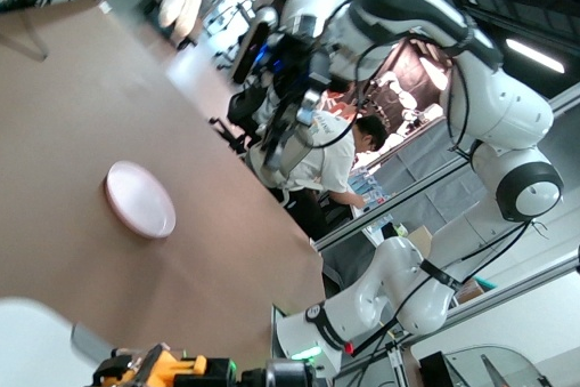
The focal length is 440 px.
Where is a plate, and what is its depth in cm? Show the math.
Pixel: (139, 200)
Edge pixels: (110, 170), (171, 231)
Apparent span = sqrt((171 - 110)**2 + (231 - 170)**2) = 86 px
Actual span ~ 18.8 cm
Distance from the camera = focal length * actual span / apparent span = 440 * 18.8 / 86 = 96.2 cm
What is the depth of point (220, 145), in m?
1.601
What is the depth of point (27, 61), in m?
0.940
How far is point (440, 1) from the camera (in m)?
0.581
